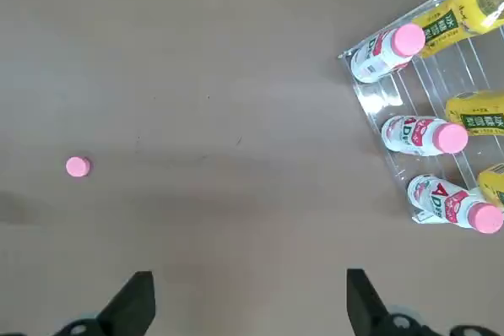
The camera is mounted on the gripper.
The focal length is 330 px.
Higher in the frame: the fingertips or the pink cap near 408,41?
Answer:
The pink cap near 408,41 is higher in the frame.
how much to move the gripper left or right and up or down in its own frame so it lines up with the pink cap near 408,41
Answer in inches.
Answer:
The alignment correction needed for the pink cap near 408,41 in the gripper's frame is 7.0 inches to the right and 6.6 inches up.
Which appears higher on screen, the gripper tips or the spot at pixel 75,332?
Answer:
The gripper tips are higher in the photo.
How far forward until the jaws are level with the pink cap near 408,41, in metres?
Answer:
0.269 metres.
